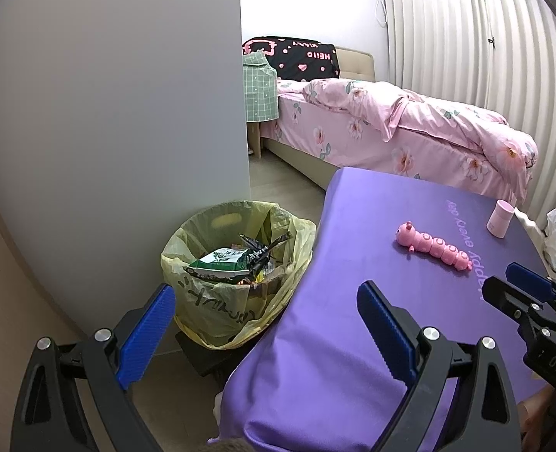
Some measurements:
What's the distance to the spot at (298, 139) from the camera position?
That's 155.2cm.
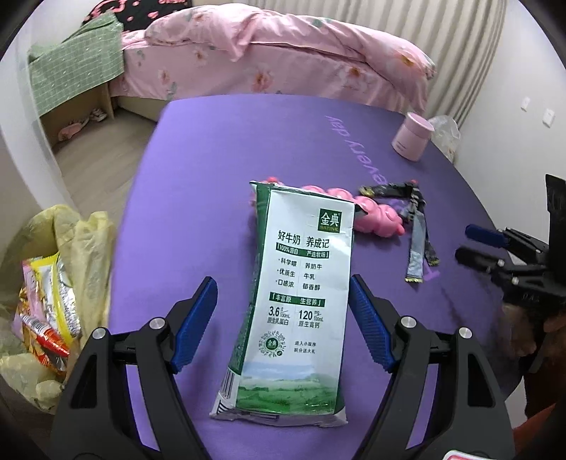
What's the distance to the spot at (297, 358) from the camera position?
That's 9.9cm.
